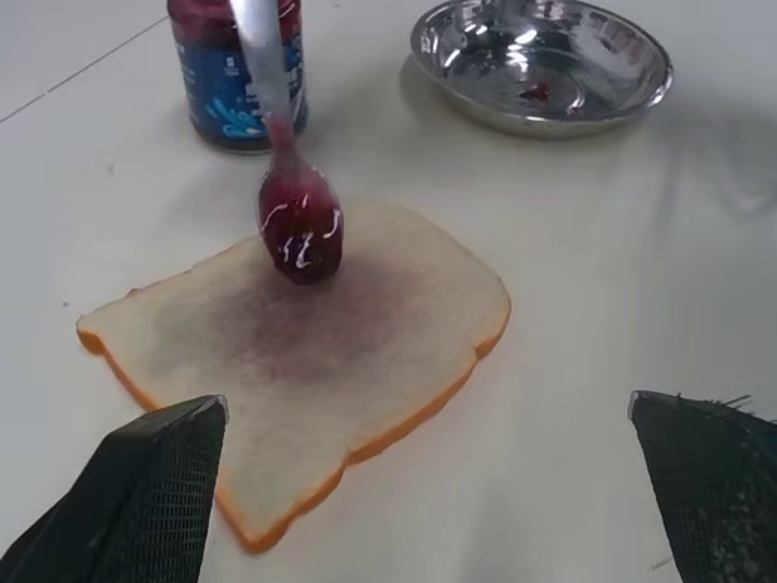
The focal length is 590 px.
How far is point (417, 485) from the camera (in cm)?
18.1
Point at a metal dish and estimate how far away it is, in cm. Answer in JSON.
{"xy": [546, 59], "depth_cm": 33.8}
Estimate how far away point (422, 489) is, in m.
0.180
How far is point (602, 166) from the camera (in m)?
0.286
